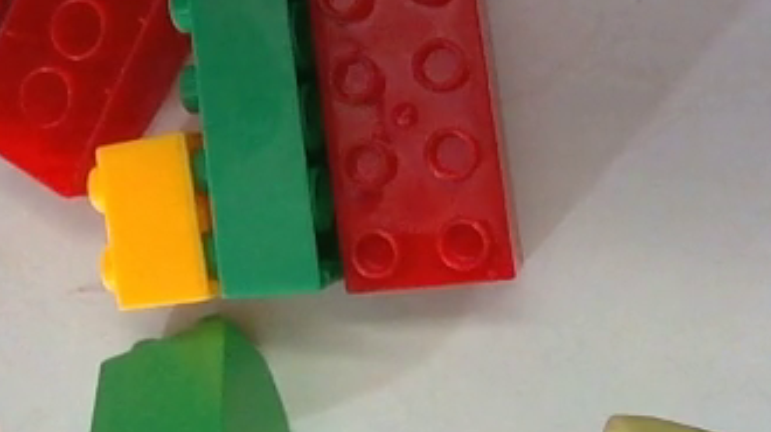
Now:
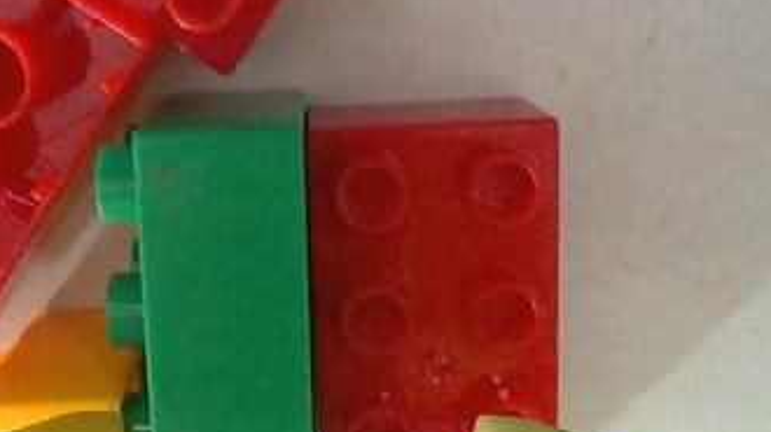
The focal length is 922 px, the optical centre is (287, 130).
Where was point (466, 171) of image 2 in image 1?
out of view
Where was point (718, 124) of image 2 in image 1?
out of view
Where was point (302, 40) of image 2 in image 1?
out of view
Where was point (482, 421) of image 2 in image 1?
on the gripper
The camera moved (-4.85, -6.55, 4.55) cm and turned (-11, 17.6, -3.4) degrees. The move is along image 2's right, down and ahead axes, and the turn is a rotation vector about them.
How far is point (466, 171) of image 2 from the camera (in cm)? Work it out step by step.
Match in image 1: out of view, so can't triangulate
Depth by eye ~ 11.3 cm
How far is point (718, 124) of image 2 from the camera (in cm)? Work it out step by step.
Match in image 1: out of view, so can't triangulate
Depth by eye ~ 13.1 cm
